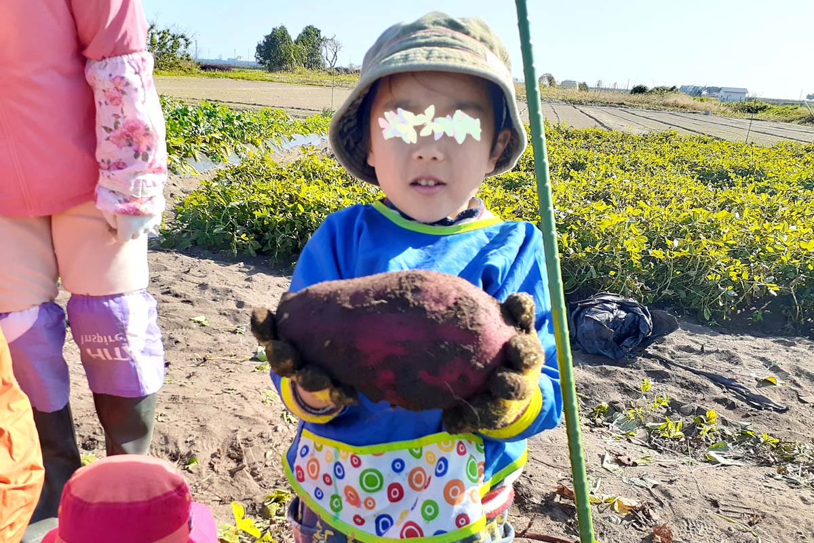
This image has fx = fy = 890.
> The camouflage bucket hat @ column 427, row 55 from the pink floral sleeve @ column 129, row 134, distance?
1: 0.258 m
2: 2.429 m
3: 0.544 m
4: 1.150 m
3
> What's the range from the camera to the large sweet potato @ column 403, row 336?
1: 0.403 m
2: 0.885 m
2
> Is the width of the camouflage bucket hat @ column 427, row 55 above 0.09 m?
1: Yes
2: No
1
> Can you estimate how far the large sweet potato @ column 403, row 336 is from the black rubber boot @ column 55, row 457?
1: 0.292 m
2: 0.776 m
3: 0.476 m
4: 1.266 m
2
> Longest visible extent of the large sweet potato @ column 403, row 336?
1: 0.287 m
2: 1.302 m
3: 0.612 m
1
